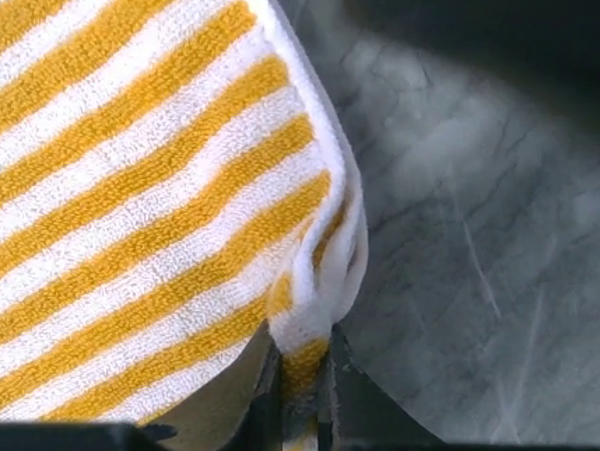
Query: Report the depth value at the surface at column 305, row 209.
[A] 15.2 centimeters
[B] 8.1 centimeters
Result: A
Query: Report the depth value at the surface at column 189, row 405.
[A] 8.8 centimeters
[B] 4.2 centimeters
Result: A
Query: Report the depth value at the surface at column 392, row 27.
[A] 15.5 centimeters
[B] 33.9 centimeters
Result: A
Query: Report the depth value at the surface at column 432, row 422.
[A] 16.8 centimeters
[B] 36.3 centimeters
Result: A
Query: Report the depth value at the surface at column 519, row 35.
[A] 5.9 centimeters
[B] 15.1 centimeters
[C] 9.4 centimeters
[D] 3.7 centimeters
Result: B
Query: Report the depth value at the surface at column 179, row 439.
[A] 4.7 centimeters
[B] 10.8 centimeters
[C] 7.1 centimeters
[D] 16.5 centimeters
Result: C
